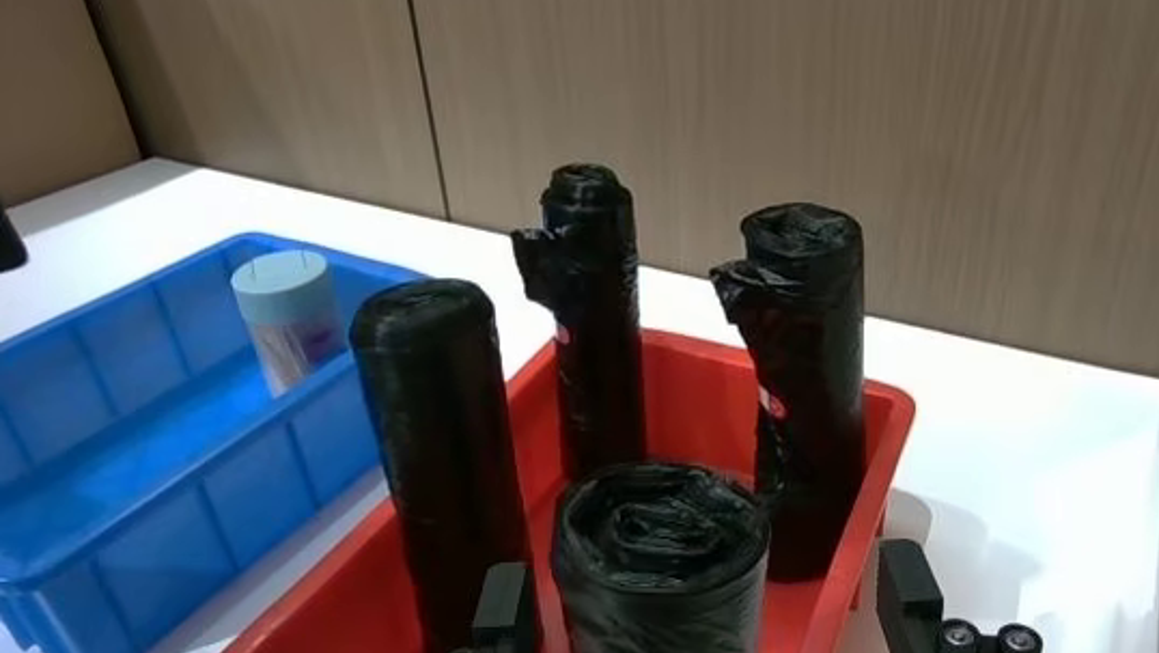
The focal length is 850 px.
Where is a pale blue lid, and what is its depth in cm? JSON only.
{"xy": [287, 317], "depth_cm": 44.9}
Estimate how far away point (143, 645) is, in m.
0.343
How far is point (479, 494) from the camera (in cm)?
28.7
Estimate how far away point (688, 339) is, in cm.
42.1
